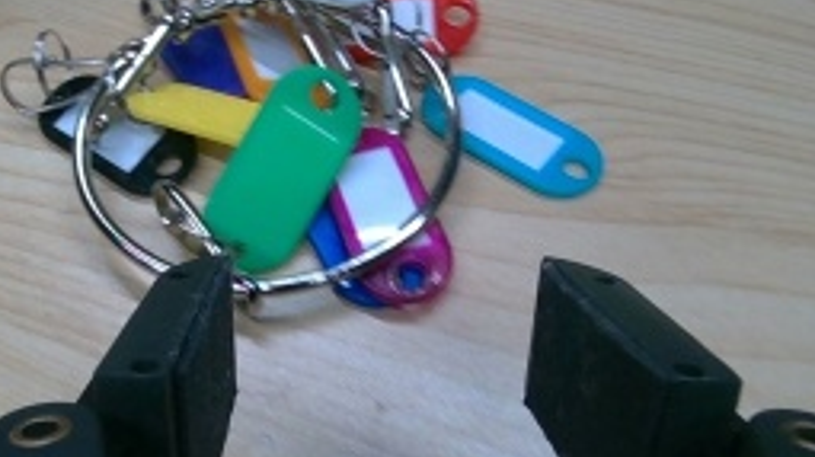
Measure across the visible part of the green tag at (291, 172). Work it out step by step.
Real size ≈ 2.2 cm
Edge pixels: (238, 141), (326, 192)
Size in pixels = √((326 - 238)² + (192 - 141)²) = 102 px
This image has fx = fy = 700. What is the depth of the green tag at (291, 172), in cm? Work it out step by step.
Distance from the camera = focal length · real size / size in pixels = 700 · 2.2 / 102 = 15.1 cm
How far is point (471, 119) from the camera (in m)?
0.17
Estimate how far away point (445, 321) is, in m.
0.15
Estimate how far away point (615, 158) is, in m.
0.17
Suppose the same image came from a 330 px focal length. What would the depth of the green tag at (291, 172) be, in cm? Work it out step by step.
Distance from the camera = focal length · real size / size in pixels = 330 · 2.2 / 102 = 7.1 cm
